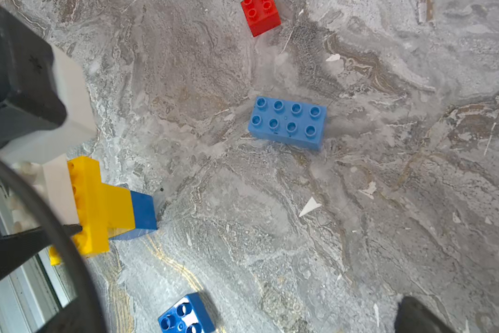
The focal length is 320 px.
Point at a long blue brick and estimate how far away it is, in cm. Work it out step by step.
Location: (287, 122)
Edges: (251, 114), (323, 129)
Size in pixels = √((323 − 251)² + (129 − 114)²) = 74 px
Actual size ≈ 6.5 cm
Depth = focal length × actual size / size in pixels = 320 × 6.5 / 74 = 28.1 cm
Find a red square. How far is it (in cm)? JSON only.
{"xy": [260, 10], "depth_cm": 32.4}
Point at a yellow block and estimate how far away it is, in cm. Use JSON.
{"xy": [105, 206], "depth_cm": 23.4}
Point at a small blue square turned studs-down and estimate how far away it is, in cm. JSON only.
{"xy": [186, 326], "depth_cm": 25.0}
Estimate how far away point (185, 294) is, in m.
0.277
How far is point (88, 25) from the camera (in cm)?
42.9
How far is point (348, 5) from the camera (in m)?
0.318
